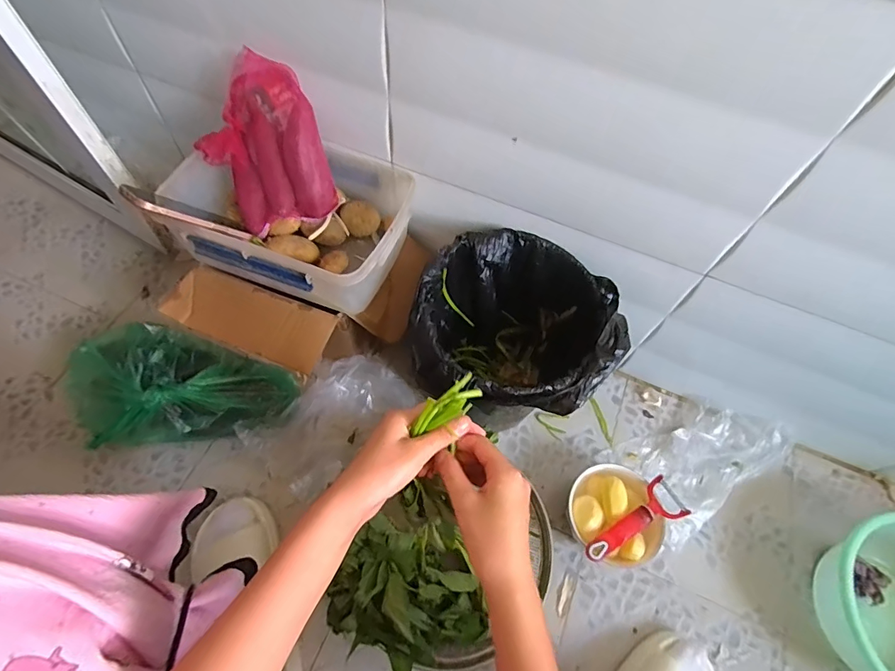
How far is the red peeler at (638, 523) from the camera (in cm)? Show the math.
Opposite edges: (585, 554), (691, 512)
Actual size ≈ 16.3 cm
Apparent size = √((691 - 585)² + (554 - 512)²) = 114 px
Focal length ≈ 440 px
Distance = focal length × actual size / apparent size = 440 × 16.3 / 114 = 62.9 cm
